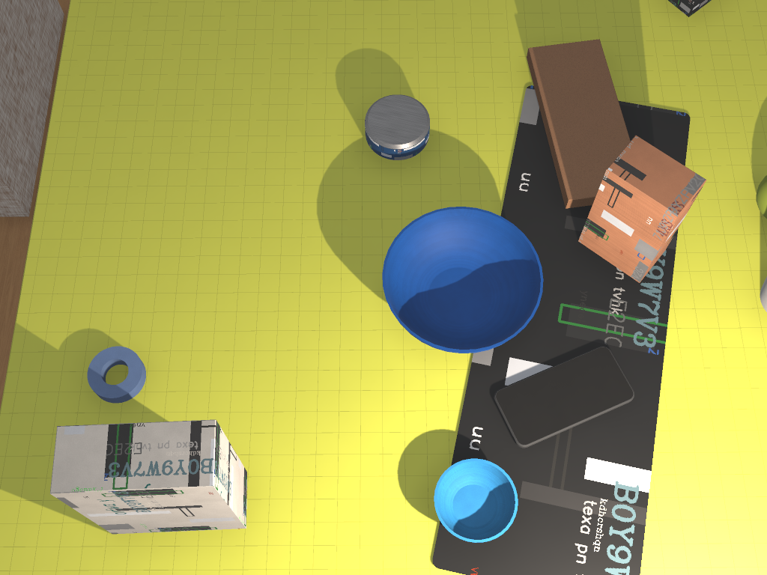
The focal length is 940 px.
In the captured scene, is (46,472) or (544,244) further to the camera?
(544,244)

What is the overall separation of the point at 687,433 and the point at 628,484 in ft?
0.314

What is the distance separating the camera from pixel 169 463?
0.861 m

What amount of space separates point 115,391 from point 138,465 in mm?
249

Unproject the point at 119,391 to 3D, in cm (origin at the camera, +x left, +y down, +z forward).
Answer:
(30.5, 12.0, 109.0)

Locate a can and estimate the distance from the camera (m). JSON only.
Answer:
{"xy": [397, 126], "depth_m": 1.219}

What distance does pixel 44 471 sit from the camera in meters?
1.072

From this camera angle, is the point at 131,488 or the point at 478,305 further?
the point at 478,305

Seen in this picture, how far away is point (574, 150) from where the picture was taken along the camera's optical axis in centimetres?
121.4

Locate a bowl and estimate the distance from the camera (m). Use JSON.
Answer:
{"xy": [476, 500], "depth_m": 1.047}

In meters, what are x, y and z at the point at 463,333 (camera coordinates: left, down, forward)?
(-0.095, 0.055, 1.127)

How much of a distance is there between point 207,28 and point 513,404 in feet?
2.247

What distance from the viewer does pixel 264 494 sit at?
1.059 metres

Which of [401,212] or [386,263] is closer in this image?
[386,263]

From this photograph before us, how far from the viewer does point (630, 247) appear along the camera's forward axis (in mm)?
1112

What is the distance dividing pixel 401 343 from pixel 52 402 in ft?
1.366

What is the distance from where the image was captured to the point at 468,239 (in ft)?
3.818

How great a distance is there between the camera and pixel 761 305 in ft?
3.771

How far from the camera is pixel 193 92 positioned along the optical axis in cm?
128.6
